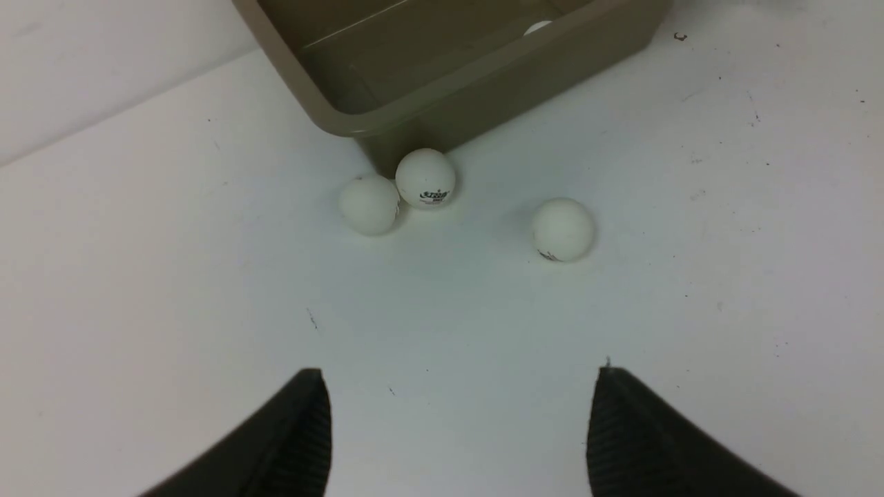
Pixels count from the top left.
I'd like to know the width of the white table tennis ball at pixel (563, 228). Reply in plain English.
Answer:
Around 3.7 cm, I'd say.
